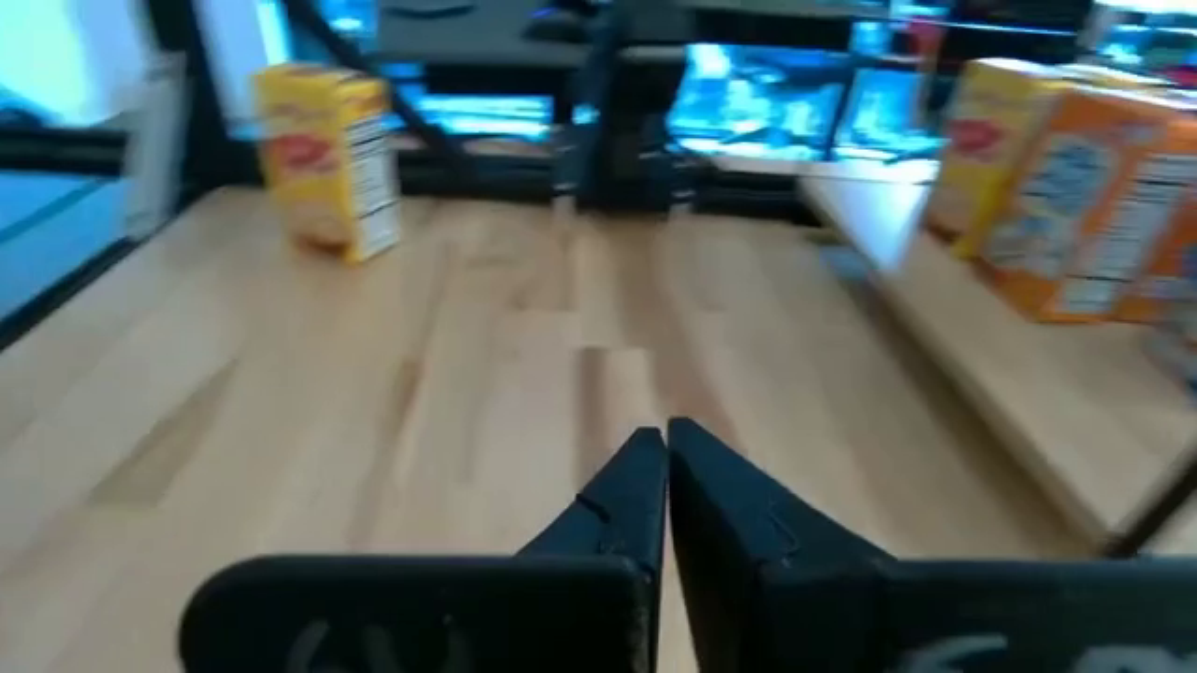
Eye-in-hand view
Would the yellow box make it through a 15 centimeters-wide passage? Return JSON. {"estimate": true}
